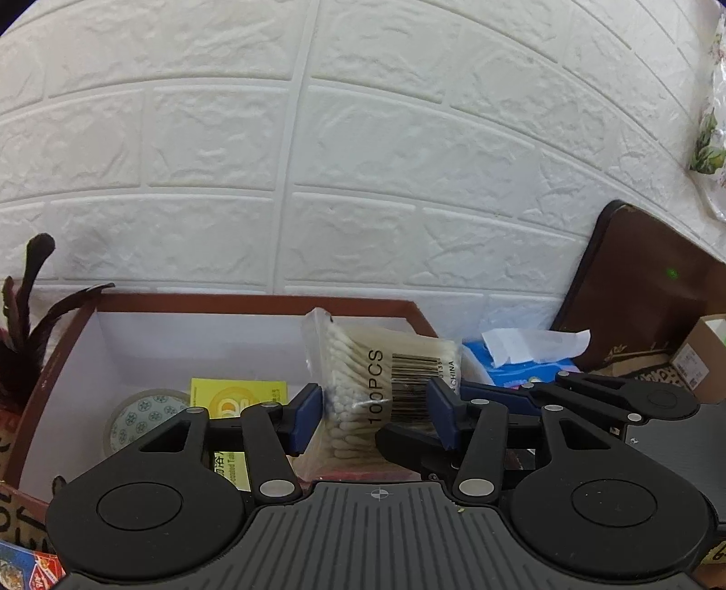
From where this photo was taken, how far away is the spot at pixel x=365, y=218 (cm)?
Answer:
about 24.4 centimeters
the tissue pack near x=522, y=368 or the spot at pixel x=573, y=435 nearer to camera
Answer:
the spot at pixel x=573, y=435
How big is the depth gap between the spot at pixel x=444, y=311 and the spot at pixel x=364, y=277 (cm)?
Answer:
about 4.5 centimeters
